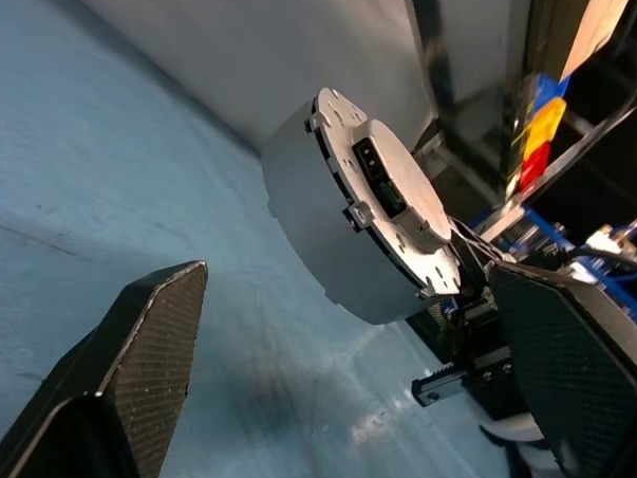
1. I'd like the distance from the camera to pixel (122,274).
17.7 centimeters.
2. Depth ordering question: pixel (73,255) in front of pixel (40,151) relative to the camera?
Yes.
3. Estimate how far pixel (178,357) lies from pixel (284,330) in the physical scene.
19.1 centimeters.
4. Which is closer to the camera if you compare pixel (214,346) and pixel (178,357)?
Pixel (178,357).
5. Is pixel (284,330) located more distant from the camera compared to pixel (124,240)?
Yes.
